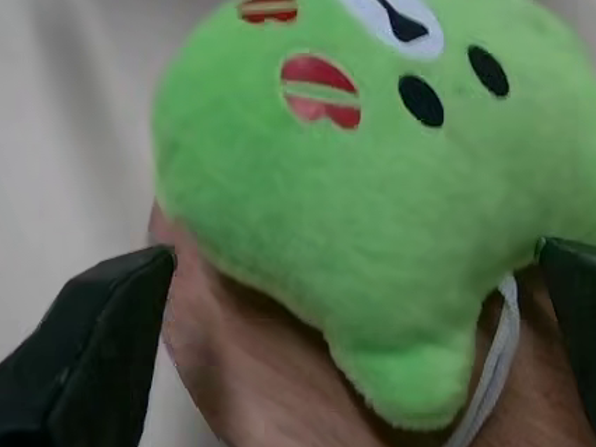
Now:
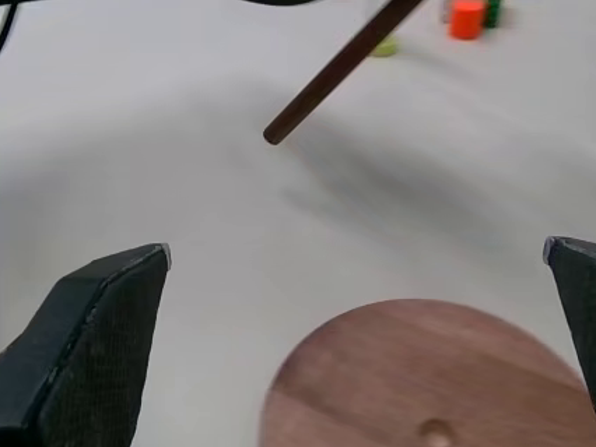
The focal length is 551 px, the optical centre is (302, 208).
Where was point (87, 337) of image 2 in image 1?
on the gripper
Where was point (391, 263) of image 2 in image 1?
hidden
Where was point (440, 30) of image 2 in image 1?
out of view
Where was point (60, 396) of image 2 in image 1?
on the gripper
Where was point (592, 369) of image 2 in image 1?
on the gripper
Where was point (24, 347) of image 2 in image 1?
on the gripper
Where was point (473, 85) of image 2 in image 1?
out of view
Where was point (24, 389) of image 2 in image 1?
on the gripper
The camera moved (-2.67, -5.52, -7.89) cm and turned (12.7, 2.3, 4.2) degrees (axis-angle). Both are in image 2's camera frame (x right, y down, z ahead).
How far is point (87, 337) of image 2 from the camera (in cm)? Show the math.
In image 1: it moves with the camera, so can't triangulate
Depth by eye ≈ 6.7 cm
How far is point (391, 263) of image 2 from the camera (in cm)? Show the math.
In image 1: hidden, so can't triangulate
Depth by eye ≈ 29.9 cm
